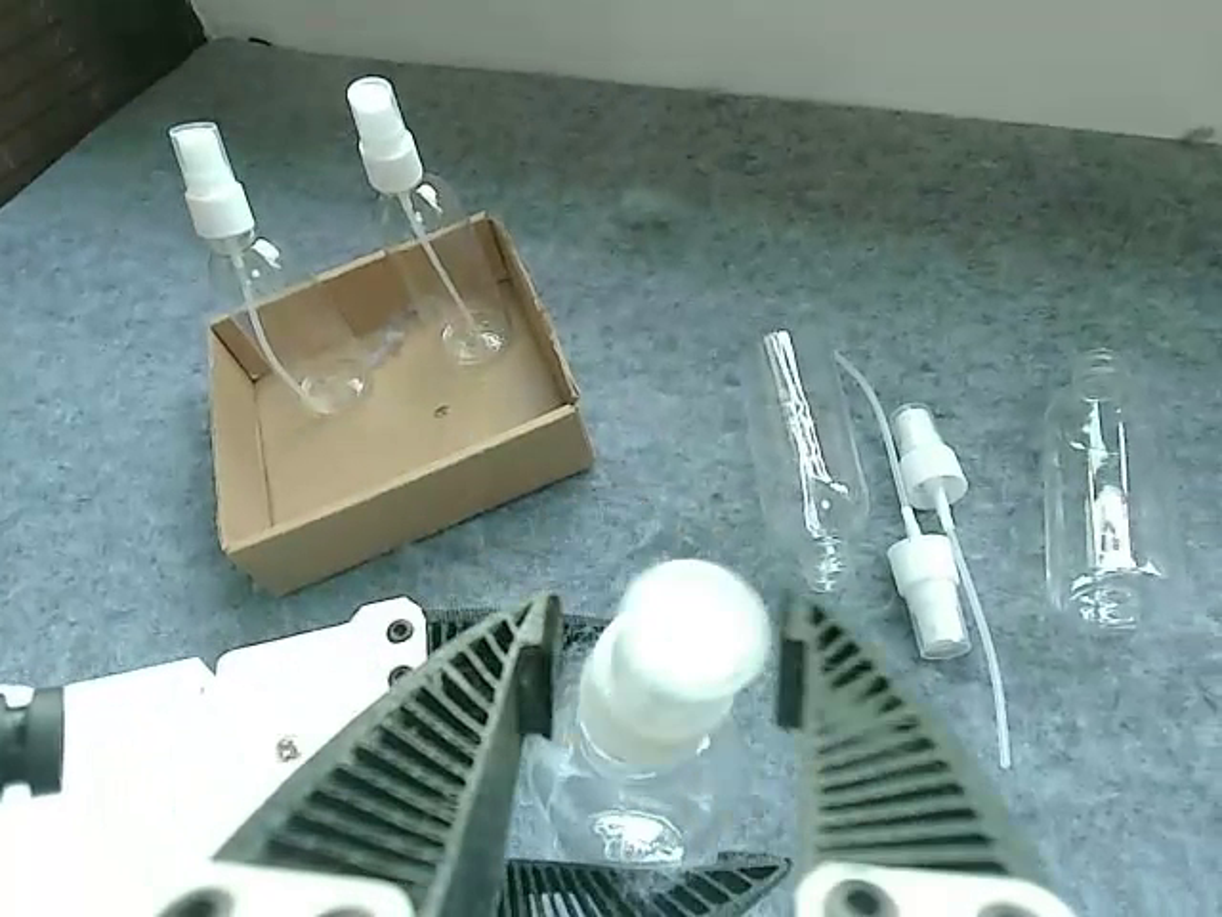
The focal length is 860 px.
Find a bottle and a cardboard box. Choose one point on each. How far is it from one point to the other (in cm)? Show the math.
Bottle: pixel (422, 211), depth ≈ 36.7 cm
Cardboard box: pixel (409, 486), depth ≈ 34.7 cm
Difference in the image plane ≈ 11.6 cm
Depth difference = 36.7 - 34.7 = 2.0 cm
Straight-line distance = sqrt(difference in the image plane^2 + depth difference^2) = sqrt(11.6^2 + 2.0^2) = 11.8 cm
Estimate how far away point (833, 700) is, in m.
0.106
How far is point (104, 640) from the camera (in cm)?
38.0
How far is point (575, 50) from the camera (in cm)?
56.1
